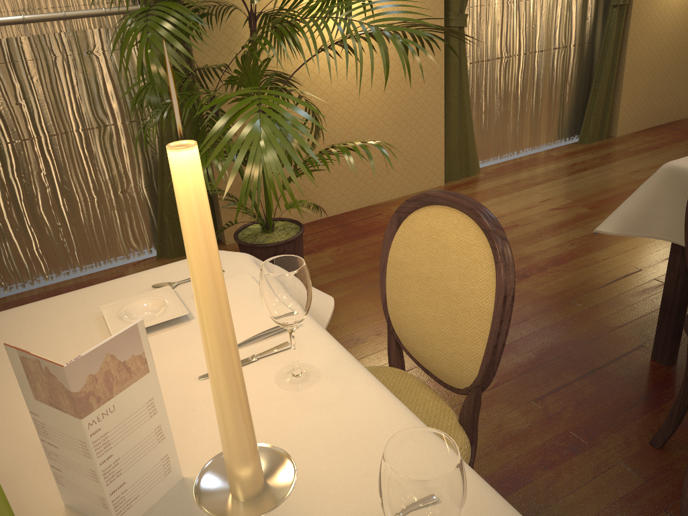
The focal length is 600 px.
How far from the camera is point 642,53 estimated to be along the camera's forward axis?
4.86 metres

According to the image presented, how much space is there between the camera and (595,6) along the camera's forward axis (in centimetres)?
467

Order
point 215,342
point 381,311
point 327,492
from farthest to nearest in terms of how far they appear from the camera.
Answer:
point 381,311 → point 327,492 → point 215,342

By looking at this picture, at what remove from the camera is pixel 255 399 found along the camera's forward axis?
103cm

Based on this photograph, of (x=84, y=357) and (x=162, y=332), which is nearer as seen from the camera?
(x=84, y=357)

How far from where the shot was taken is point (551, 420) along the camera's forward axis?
2.01 m

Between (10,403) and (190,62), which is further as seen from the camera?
(190,62)

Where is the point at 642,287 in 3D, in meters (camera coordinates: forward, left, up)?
(2.76, -1.38, -0.14)

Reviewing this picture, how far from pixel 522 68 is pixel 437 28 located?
6.84 feet

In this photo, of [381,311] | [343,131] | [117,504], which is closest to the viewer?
[117,504]

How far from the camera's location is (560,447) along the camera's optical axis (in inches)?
74.7

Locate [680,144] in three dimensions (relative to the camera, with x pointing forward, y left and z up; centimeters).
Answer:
(472, -266, 90)

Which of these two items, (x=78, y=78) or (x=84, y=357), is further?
(x=78, y=78)

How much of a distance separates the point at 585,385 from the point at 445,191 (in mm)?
1208

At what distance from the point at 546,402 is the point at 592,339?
0.47m

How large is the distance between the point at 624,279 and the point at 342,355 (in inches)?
85.4

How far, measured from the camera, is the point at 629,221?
2.08 m

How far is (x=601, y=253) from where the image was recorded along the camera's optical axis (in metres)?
3.10

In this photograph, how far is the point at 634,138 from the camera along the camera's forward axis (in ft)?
16.3

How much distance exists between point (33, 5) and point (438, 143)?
252 cm

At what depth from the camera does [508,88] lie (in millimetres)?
4498

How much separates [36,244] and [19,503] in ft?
8.71

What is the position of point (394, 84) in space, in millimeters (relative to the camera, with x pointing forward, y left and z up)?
(3773, -317, 1100)
